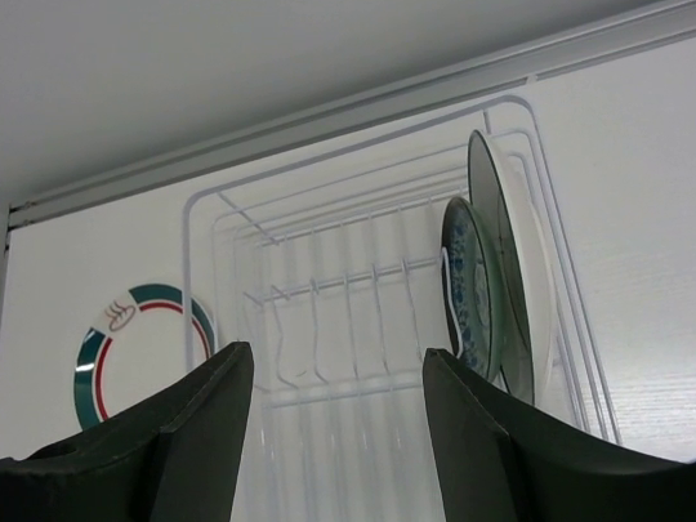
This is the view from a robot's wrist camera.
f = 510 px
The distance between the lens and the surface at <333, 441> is 47 centimeters.
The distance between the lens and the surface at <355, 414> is 47 centimeters.
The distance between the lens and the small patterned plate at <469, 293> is 38 centimeters.
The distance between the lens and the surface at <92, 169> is 72 centimeters.
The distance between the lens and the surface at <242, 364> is 14 centimeters.
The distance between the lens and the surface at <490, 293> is 32 centimeters.
